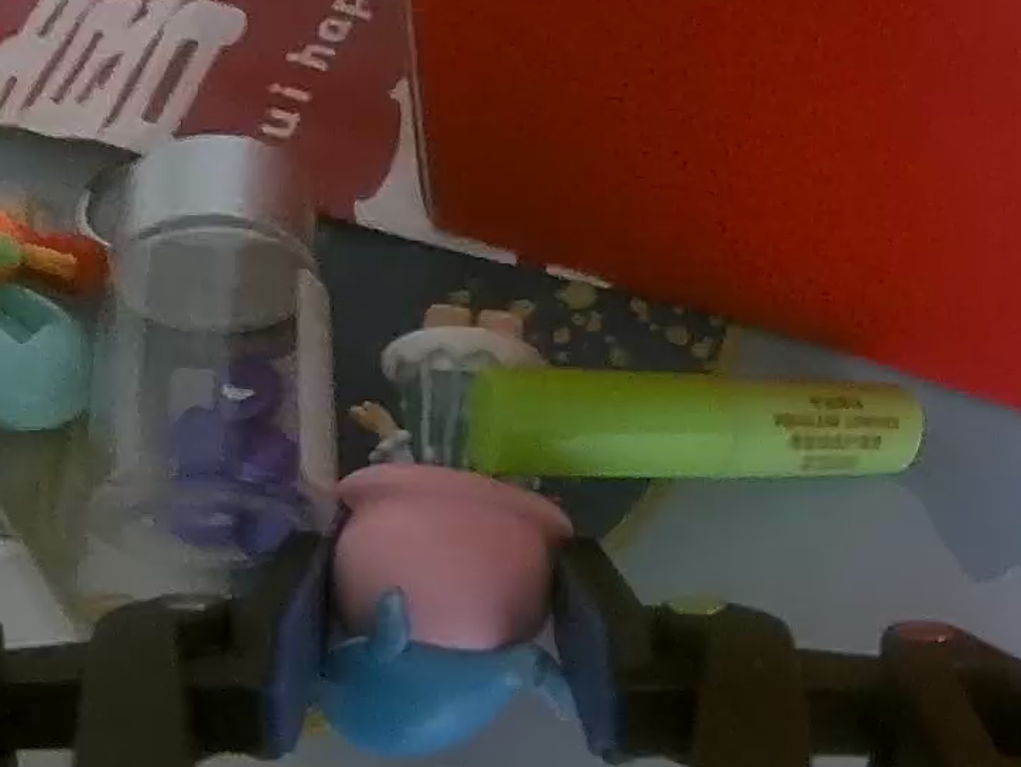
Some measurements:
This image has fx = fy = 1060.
Operator: Which side of the photo, top or bottom, should a crop start from so that the green tube disappears before the pink pot-shaped toy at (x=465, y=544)?
A: bottom
B: top
Robot: B: top
Operator: Scanning the photo bottom row first and moving up, which gets encountered later, the green tube or the pink pot-shaped toy?
A: the pink pot-shaped toy
B: the green tube
Robot: B: the green tube
